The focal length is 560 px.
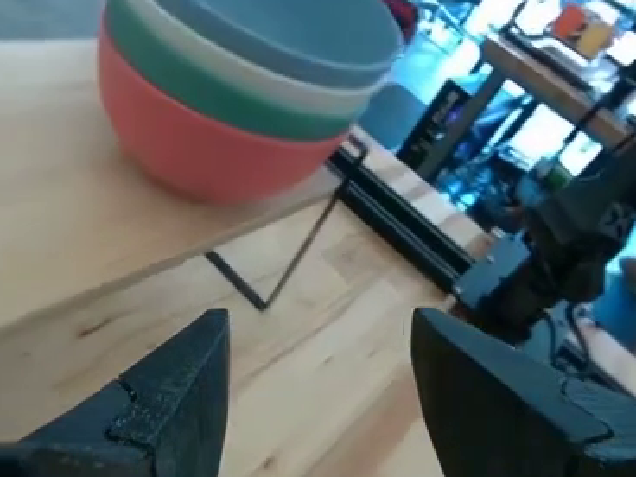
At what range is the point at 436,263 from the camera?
0.672 meters

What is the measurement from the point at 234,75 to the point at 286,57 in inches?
0.97

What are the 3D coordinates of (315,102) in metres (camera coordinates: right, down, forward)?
(-0.002, -0.065, 0.268)

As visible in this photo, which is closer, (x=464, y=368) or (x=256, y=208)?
(x=464, y=368)

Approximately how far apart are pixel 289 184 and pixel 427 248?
0.411 meters

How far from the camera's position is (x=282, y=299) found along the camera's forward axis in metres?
0.528

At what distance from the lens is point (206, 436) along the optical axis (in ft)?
0.264

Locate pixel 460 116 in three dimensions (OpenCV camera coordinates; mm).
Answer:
(507, -438, 2057)

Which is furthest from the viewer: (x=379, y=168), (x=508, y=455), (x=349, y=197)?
(x=379, y=168)

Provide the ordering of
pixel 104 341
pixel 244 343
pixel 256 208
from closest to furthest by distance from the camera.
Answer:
pixel 256 208, pixel 104 341, pixel 244 343

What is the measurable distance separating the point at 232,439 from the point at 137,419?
0.361 meters

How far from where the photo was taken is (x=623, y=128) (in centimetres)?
176.1

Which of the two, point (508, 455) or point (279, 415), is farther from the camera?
point (279, 415)

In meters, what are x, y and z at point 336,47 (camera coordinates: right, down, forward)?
(0.010, -0.114, 0.334)

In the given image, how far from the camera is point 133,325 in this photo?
42.8 centimetres

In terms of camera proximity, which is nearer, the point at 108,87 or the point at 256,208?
the point at 108,87

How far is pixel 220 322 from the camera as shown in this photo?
0.098m

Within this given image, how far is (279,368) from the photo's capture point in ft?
1.527

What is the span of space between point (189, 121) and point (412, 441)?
34.0 cm

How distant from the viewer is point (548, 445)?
0.066 metres

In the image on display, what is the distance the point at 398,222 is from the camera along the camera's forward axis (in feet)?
2.359

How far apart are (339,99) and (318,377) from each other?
27.8 centimetres

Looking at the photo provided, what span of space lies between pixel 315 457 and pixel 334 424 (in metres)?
0.037
